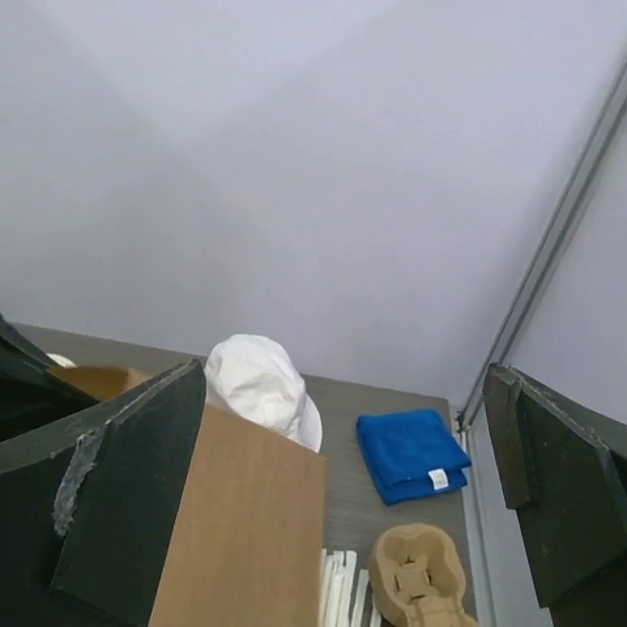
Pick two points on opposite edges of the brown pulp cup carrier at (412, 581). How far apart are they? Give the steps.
Physical span ≈ 11.4 cm
Opposite edges: (372, 590), (463, 570)
Span in pixels = √((463 − 372)² + (590 − 570)²) = 93 px
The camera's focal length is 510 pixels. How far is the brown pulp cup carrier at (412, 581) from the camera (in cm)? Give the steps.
Distance from the camera = focal length × physical span ÷ span in pixels = 510 × 11.4 ÷ 93 = 62.5 cm
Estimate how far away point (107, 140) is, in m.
0.723
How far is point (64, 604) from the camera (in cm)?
8.2
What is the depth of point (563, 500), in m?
0.099
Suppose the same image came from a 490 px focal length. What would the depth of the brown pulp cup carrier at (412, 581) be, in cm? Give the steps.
Distance from the camera = focal length × physical span ÷ span in pixels = 490 × 11.4 ÷ 93 = 60.1 cm
